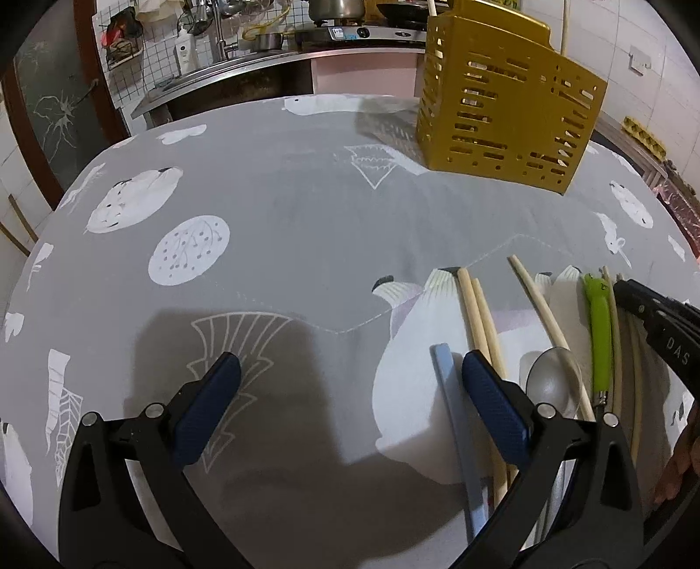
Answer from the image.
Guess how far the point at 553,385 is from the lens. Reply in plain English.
Maybe 3.7 in.
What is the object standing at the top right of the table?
A yellow slotted utensil holder
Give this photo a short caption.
Gripper over utensils on a kitchen table
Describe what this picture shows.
A black gripper with blue pads reaches over a kitchen table with a grey patterned cover, where chopsticks, a spoon and other utensils lie near a yellow slotted basket.
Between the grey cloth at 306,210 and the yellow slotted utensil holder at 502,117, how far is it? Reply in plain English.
That's roughly 6.5 in.
